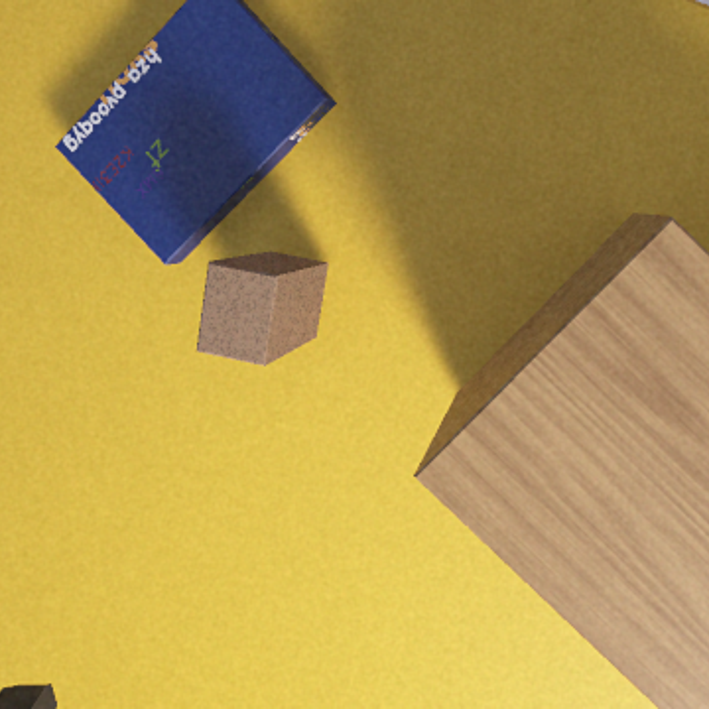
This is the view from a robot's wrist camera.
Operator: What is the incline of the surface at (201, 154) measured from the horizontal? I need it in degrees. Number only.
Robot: 0
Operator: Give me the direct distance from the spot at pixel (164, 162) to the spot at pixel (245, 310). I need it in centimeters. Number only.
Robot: 9
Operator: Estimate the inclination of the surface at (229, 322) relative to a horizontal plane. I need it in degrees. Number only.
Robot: 0
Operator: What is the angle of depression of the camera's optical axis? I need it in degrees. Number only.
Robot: 74
